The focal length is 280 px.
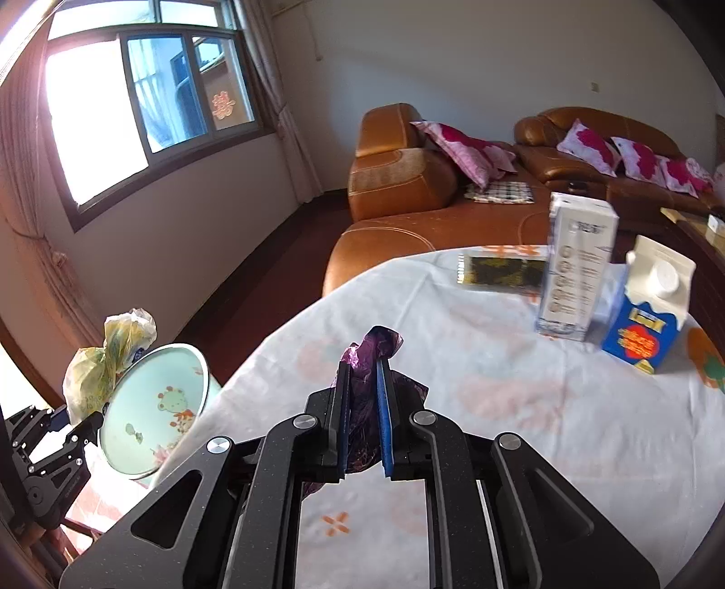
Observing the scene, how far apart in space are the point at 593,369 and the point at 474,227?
30.78 inches

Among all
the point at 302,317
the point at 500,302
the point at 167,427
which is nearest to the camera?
the point at 500,302

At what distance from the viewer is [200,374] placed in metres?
0.370

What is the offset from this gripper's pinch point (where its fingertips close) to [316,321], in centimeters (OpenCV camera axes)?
(-4.8, -1.0, 17.7)

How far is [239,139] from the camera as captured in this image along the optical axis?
164.9 centimetres

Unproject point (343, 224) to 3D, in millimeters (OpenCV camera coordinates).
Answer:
(-121, -596, 2217)

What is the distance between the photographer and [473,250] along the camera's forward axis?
1.039 feet

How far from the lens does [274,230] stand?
2.136 meters

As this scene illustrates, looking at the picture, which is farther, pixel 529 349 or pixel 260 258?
pixel 260 258

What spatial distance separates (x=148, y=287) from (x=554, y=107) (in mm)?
3271

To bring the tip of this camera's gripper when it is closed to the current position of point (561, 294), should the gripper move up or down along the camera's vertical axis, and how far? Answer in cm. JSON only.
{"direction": "up", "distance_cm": 3.9}

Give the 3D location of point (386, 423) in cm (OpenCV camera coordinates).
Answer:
(0.8, 3.5, 7.1)

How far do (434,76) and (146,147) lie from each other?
7.275 feet

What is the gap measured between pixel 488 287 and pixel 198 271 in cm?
155.7

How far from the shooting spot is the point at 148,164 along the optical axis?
1040 millimetres

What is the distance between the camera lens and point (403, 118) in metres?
1.202

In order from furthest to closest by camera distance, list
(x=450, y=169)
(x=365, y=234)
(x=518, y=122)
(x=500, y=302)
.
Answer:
1. (x=518, y=122)
2. (x=450, y=169)
3. (x=365, y=234)
4. (x=500, y=302)

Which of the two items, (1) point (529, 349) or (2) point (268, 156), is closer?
(1) point (529, 349)

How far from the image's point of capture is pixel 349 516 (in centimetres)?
14.8

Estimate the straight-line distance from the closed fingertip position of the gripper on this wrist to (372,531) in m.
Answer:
0.118

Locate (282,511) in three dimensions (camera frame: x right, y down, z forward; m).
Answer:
(-0.015, 0.041, 0.041)

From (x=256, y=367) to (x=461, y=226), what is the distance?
0.847 metres

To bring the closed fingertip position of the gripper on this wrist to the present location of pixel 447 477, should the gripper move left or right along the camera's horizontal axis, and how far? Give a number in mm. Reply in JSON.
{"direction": "right", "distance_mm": 18}

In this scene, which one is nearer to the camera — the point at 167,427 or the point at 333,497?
the point at 333,497

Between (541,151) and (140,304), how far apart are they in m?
2.624

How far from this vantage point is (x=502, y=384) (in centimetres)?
20.3

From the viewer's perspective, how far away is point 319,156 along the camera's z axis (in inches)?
94.90
